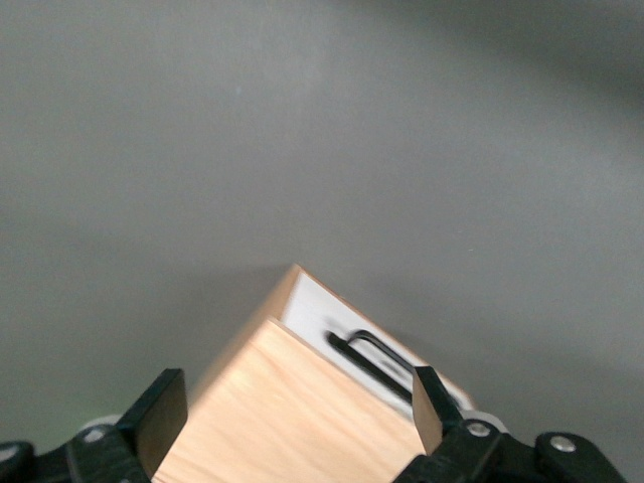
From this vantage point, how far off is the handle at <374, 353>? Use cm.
Maybe 46.4 cm.
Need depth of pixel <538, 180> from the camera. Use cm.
About 53.5 cm.
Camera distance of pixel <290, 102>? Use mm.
Pixel <290, 102> sits about 530 mm away.
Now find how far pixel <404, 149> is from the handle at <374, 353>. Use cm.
~27.5 cm
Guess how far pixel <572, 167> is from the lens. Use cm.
52.9 cm from the camera.
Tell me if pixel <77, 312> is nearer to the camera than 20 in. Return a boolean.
False
